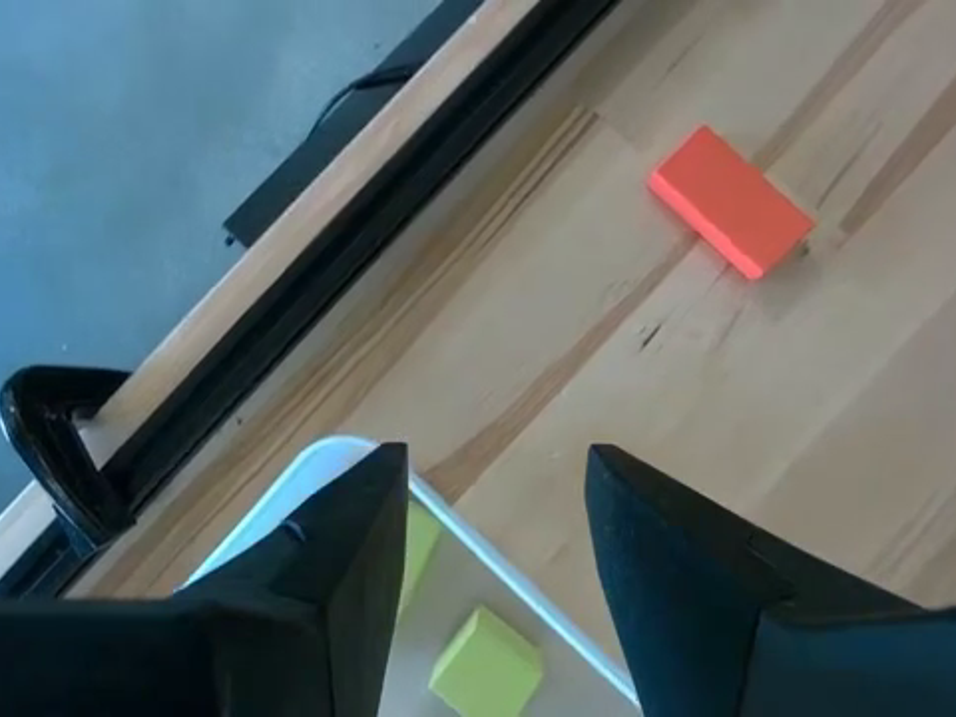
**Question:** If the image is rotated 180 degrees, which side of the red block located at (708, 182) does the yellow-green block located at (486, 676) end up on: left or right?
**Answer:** Right

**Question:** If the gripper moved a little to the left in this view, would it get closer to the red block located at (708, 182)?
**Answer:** No

